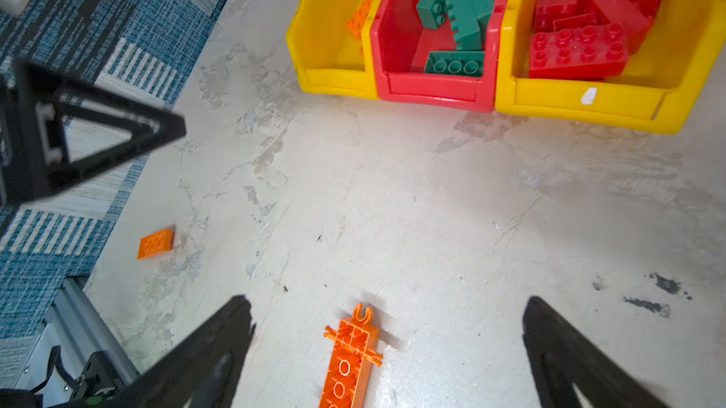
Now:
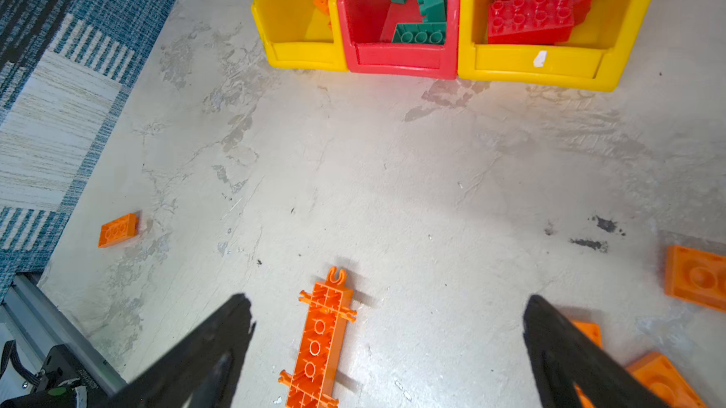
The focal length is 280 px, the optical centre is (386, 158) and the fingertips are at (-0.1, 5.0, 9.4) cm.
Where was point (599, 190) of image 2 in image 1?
[658, 243]
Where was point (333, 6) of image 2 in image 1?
[366, 35]
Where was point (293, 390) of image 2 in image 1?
out of view
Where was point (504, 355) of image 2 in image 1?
out of view
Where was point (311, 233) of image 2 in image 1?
[337, 263]
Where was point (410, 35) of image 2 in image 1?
[444, 64]
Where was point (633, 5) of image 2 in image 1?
[704, 44]
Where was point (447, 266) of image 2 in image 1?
[481, 314]
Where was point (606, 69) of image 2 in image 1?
[668, 111]
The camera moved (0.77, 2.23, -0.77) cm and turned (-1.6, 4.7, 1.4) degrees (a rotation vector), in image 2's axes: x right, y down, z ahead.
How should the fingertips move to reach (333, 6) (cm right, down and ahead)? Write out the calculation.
Same point in image 1: (366, 35)
Lens distortion: small
Without the rotation = (366, 35) rotated by (1.6, -4.7, -1.4) degrees = (339, 25)
Parallax in y = 25 - 6 = 19 px
Pixels from centre = 25 - 158 = -133 px
Depth = (focal length * move down - pixels from centre * move ahead) / parallax = (280 * 2.23 - (-133) * (-0.77)) / 19 = (624.4 - 102.41) / 19 = 521.99 / 19 = 27.5 cm
Right of the camera: about -5.2 cm
Down from the camera: about -14.1 cm
From the fingertips = (right, down, depth) - fingertips = (-5.2, -14.1, 27.5) - (-0.1, 5.0, 9.4) = (-5.1, -19.1, 18.1) cm
Is that point where the fingertips would close? no
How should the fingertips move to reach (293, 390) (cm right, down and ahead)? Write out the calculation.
Same point in image 1: out of view, so can't triangulate
Depth: about 24.1 cm
Right of the camera: about -8.1 cm
Down from the camera: about 18.8 cm
From the fingertips = (right, down, depth) - fingertips = (-8.1, 18.8, 24.1) - (-0.1, 5.0, 9.4) = (-8.0, 13.8, 14.7) cm
Is that point where the fingertips would close? no
